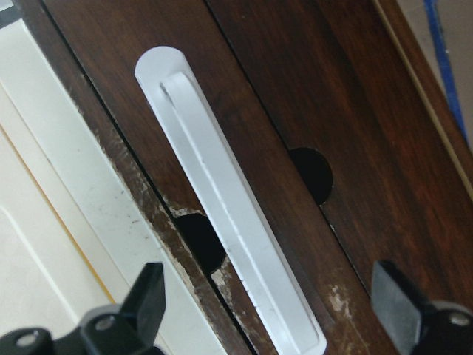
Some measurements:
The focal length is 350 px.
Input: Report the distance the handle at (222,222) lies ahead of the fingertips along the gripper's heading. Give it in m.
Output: 0.03 metres
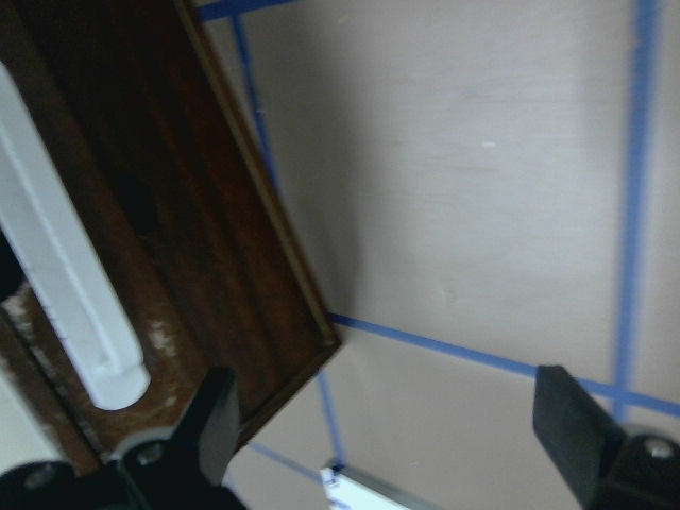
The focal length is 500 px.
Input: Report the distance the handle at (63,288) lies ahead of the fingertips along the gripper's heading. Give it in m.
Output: 0.08 metres
